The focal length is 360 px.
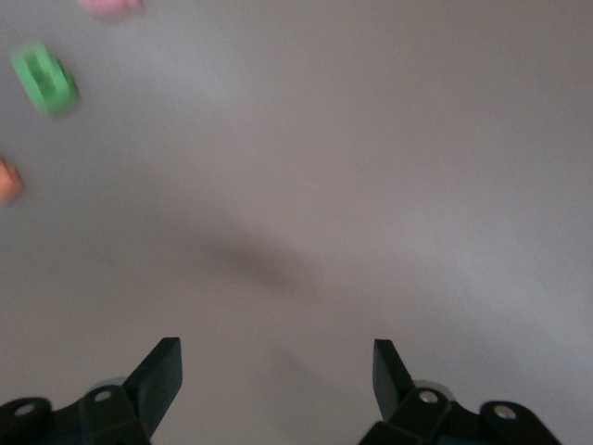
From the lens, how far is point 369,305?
230 millimetres

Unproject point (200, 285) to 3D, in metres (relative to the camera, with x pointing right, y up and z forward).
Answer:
(-0.063, -0.037, 0.229)

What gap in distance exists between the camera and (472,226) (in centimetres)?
22.3

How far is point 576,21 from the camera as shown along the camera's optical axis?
20.9cm

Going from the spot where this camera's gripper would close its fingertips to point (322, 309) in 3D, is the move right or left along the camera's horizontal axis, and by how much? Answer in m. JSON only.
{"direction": "right", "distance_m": 0.025}

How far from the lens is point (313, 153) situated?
21.9cm

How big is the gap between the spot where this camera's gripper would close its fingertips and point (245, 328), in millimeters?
73

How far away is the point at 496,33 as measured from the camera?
0.210 metres

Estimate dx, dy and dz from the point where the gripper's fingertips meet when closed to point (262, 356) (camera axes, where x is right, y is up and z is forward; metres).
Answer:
(-0.014, -0.023, 0.070)

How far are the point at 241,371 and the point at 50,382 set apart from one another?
0.422 feet

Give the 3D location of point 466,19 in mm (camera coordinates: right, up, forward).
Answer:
(98, 122, 210)

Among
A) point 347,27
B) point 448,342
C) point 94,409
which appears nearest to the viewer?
point 94,409

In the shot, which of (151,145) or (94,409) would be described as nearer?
(94,409)

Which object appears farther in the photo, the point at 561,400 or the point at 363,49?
the point at 561,400

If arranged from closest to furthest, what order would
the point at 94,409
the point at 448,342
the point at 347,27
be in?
the point at 94,409, the point at 347,27, the point at 448,342

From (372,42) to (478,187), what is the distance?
0.109m

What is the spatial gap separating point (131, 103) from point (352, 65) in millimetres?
136

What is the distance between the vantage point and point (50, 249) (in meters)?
0.228

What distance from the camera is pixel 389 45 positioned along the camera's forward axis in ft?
0.695

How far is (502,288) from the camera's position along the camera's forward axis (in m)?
0.227

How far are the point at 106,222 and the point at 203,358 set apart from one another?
0.353 ft

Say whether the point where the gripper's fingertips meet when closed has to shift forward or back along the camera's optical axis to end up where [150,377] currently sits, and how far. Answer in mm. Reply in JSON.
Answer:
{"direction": "back", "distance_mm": 42}

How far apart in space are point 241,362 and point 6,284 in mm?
160

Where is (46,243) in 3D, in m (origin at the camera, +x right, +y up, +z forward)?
(-0.161, -0.011, 0.227)

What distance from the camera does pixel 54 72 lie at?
0.682 feet

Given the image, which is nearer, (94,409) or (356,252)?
(94,409)

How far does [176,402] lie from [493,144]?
0.263 metres
